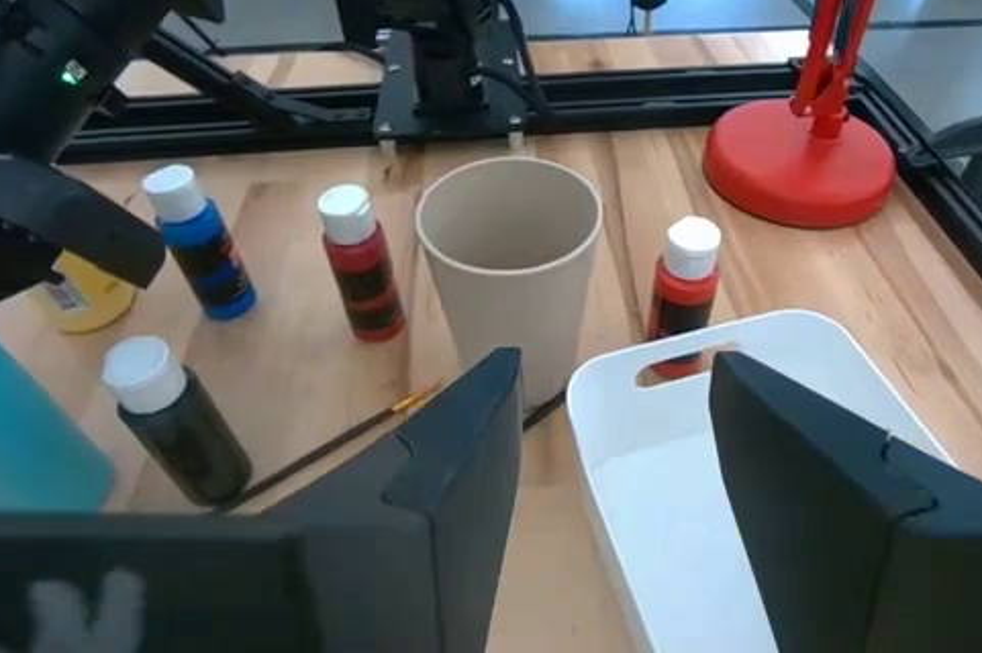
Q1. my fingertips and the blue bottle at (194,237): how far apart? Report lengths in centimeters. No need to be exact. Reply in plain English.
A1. The gap is 35 cm.

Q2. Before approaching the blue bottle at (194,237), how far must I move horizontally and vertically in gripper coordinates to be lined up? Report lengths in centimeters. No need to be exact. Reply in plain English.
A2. Move 22 cm left and 5 cm down.

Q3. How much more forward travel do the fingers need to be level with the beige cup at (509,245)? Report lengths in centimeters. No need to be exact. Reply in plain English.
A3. Close to 25 cm.

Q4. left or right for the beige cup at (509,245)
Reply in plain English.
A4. Should be left.

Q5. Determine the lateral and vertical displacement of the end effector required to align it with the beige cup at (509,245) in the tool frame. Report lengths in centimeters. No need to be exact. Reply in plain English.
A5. It's 4 cm left and 5 cm down in the gripper's frame.

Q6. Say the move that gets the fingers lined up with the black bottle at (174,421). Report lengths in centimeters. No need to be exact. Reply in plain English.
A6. Approximately 18 cm left and 10 cm down.

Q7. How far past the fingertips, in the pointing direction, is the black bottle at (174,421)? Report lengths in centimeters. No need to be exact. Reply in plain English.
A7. Looks like 15 cm.

